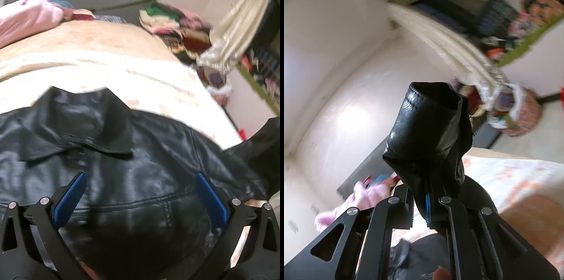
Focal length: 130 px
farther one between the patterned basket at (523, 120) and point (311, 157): point (311, 157)
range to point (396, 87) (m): 2.27
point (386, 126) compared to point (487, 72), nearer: point (487, 72)
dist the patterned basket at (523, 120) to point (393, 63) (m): 2.42
